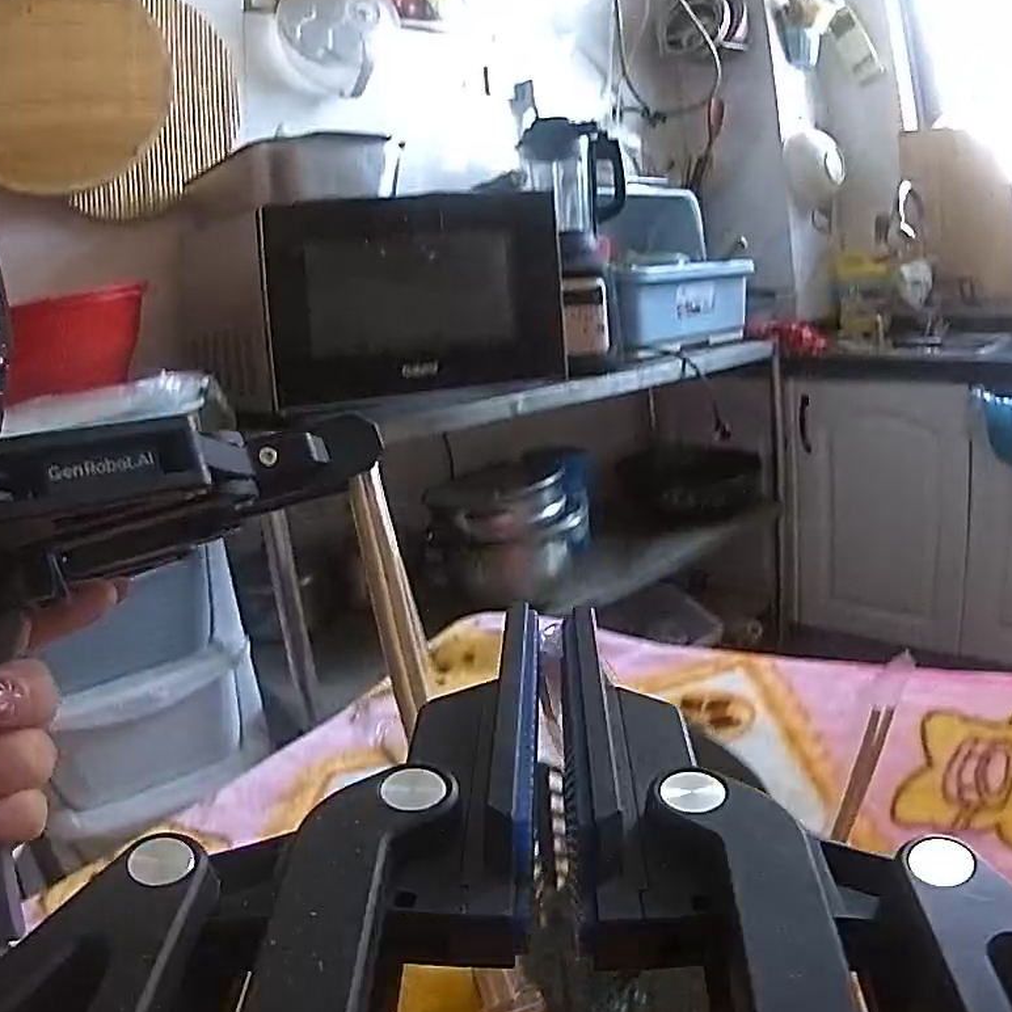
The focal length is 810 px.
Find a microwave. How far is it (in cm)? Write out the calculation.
Position in the image: (325, 302)
Edge pixels: (362, 198), (383, 396)
Size in pixels = √((383 - 362)² + (396 - 198)²) = 199 px
Physical size ≈ 24.8 cm
Depth = focal length · physical size / size in pixels = 810 · 24.8 / 199 = 100.9 cm
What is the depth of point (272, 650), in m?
1.06
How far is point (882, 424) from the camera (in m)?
1.56
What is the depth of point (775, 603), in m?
1.75
